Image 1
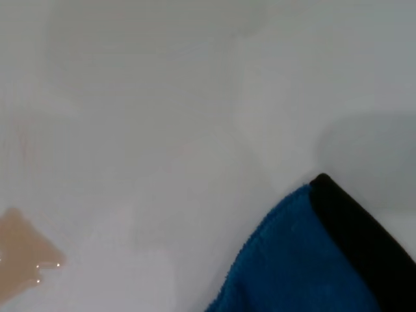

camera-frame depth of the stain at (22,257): 234 mm
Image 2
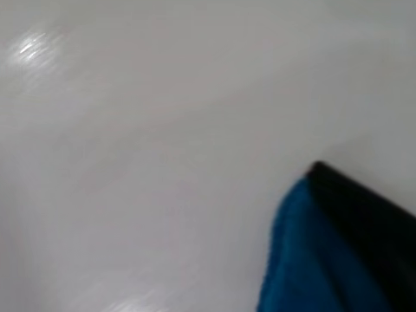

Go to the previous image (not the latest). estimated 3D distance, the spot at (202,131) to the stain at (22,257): 130 mm
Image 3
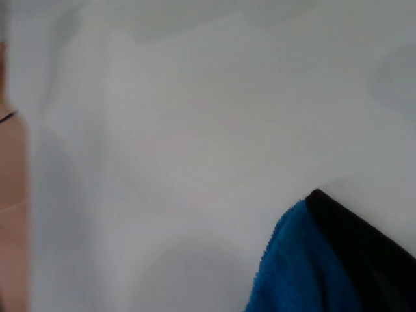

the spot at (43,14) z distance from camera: 329 mm
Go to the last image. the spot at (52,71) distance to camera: 304 mm
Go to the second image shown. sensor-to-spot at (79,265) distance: 240 mm
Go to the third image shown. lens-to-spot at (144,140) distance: 249 mm
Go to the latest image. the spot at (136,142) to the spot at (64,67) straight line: 99 mm
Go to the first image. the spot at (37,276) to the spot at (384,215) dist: 207 mm
